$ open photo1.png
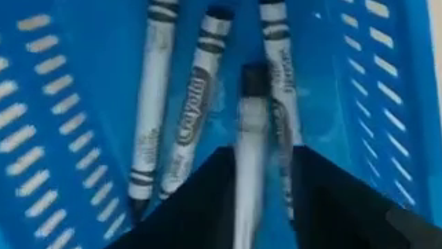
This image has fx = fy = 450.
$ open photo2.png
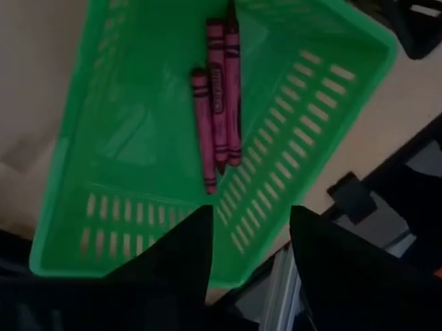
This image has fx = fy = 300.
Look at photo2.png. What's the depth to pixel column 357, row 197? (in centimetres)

~24.2 cm

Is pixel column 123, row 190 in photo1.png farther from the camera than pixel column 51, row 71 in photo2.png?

Yes

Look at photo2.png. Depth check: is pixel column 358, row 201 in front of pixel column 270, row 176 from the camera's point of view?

No

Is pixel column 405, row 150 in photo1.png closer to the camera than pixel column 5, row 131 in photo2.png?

Yes

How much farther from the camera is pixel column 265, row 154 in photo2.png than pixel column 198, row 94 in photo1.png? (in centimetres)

2.9 cm

